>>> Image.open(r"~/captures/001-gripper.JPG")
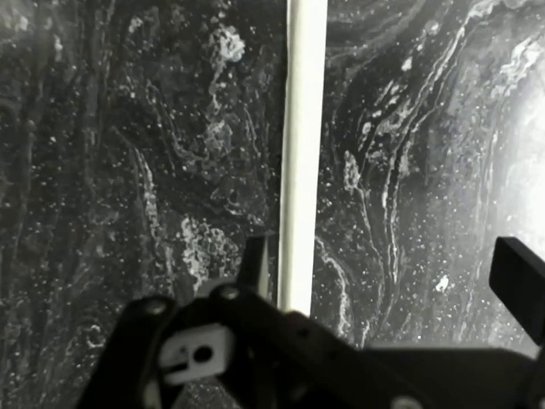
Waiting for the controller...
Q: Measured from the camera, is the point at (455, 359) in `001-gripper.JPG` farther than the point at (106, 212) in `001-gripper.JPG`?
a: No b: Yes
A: a: No
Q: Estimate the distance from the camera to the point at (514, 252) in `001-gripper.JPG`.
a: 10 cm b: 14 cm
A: b: 14 cm
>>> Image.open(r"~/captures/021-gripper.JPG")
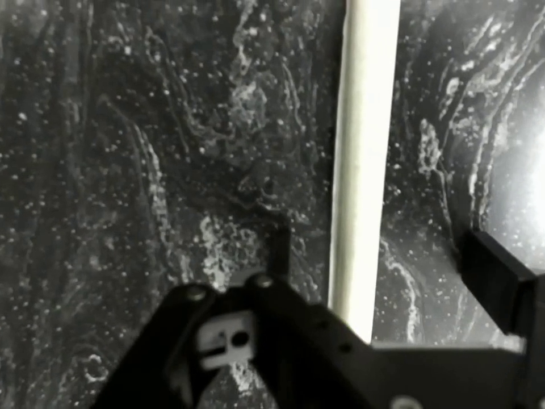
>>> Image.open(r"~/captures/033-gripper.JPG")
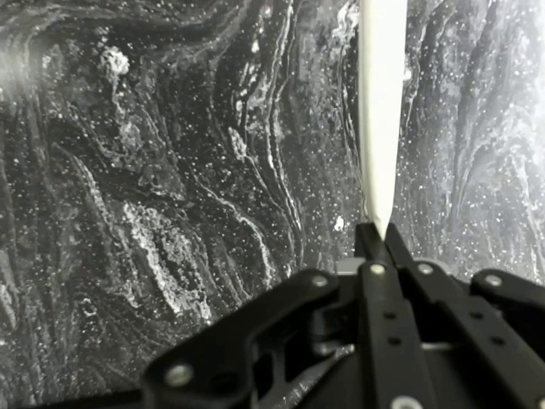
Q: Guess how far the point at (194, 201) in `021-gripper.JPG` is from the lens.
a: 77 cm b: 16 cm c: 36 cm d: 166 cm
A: b: 16 cm
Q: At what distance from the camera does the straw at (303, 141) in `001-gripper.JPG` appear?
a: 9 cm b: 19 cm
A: b: 19 cm
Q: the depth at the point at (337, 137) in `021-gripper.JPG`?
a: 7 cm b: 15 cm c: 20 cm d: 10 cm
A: b: 15 cm
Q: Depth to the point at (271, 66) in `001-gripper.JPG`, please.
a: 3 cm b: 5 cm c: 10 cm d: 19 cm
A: d: 19 cm
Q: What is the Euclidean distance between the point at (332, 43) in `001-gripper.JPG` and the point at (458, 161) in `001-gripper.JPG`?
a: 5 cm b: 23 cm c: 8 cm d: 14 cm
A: c: 8 cm
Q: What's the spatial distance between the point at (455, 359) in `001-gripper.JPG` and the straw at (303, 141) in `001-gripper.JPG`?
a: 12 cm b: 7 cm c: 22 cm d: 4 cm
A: a: 12 cm
